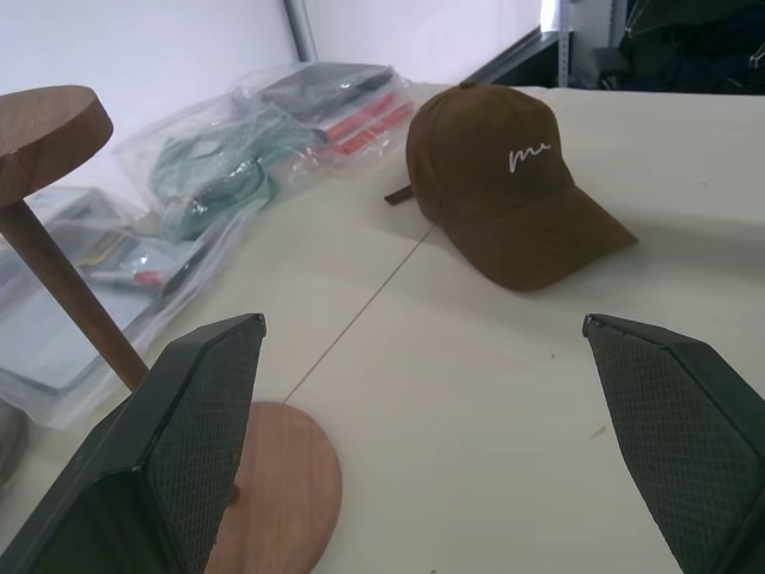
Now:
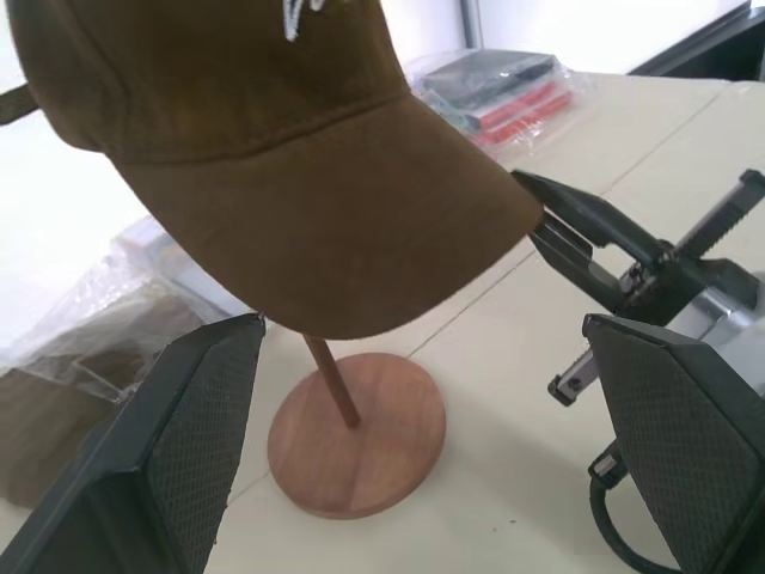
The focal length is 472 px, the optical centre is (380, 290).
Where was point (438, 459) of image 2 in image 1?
[338, 518]
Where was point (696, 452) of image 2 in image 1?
on the gripper
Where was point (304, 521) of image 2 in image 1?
out of view
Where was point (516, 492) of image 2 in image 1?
[432, 536]
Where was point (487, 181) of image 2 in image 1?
moved
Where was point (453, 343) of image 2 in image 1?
[334, 376]
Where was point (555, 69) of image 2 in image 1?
[394, 80]
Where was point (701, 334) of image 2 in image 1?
hidden
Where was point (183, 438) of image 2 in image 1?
on the gripper
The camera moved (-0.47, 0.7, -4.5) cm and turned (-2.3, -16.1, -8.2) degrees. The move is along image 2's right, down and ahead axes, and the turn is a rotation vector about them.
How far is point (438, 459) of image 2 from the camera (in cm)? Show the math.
Same point in image 1: (338, 518)
Lens distortion: small
Corrected for the turn = (338, 518) rotated by (2.3, 16.1, 8.2) degrees = (440, 497)
Parallax in y = 497 − 459 = 38 px
Pixels from centre = 497 − 290 = 207 px
Depth = (focal length × move down − pixels from centre × move ahead) / parallax = (472 × 0.7 − 207 × (-4.5)) / 38 = (330.4 − (-931.5)) / 38 = 1261.9 / 38 = 33.2 cm
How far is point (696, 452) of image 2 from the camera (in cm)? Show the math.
Same point in image 1: it moves with the camera, so can't triangulate
Depth by eye ≈ 6.6 cm
